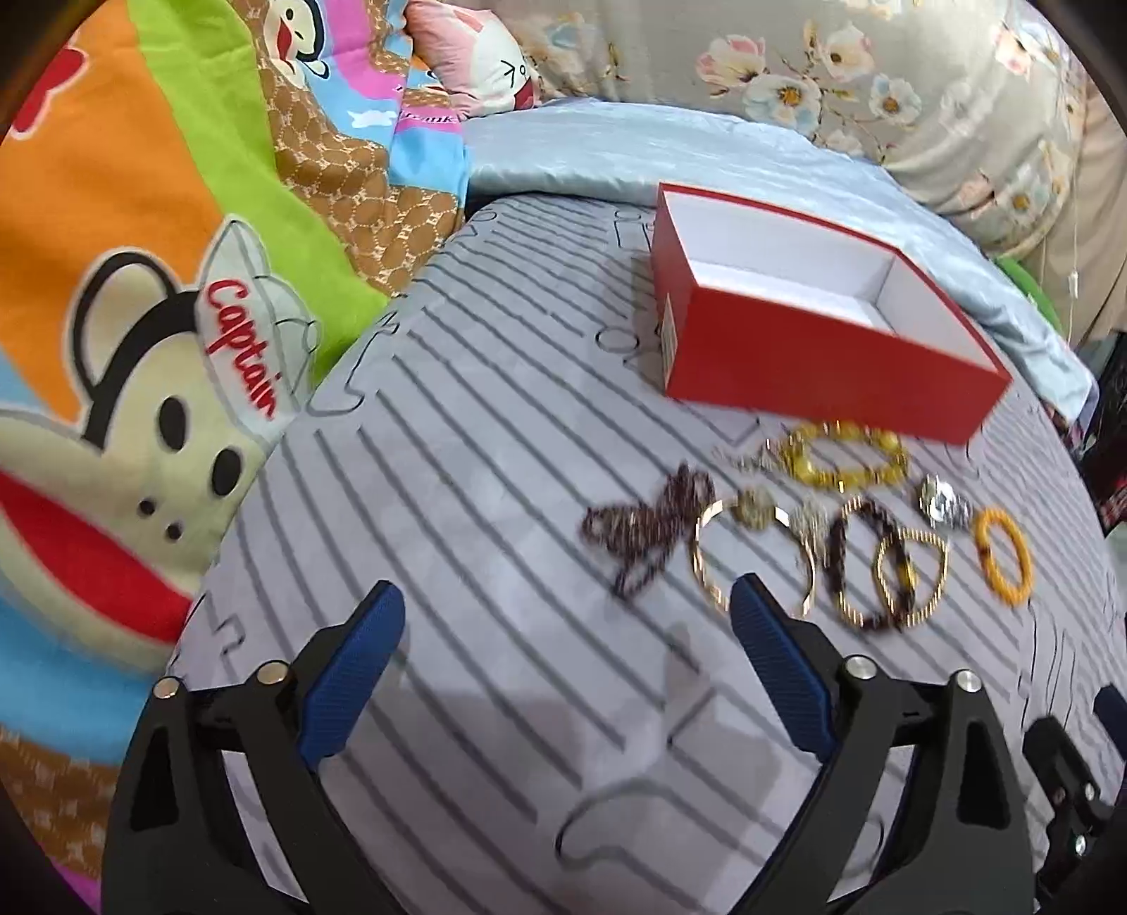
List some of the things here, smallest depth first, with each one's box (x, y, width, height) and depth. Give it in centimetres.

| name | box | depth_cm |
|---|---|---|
| gold bangle | [872, 528, 77, 101] | 14.6 |
| red box | [652, 184, 359, 260] | 16.8 |
| brown beaded necklace | [580, 463, 136, 136] | 17.3 |
| gold bangle | [689, 493, 127, 125] | 18.4 |
| dark beaded bracelet | [826, 497, 90, 132] | 18.5 |
| gold bangle | [764, 421, 145, 73] | 20.3 |
| light blue blanket | [465, 100, 629, 322] | 49.3 |

